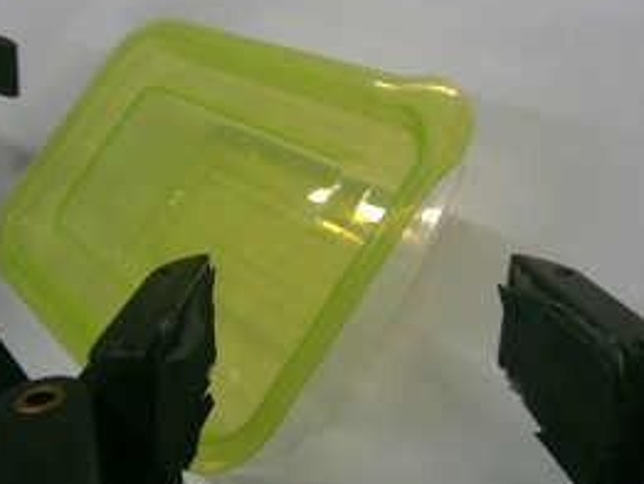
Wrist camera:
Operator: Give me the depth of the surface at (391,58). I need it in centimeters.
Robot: about 21.5 centimeters
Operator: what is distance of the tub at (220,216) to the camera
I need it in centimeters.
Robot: about 21.6 centimeters
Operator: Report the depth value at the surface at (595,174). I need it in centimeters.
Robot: about 16.1 centimeters
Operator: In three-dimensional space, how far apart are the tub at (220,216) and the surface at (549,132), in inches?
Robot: about 4.8 inches
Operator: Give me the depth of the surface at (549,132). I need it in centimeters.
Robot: about 17.3 centimeters
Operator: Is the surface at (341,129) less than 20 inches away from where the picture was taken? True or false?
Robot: true
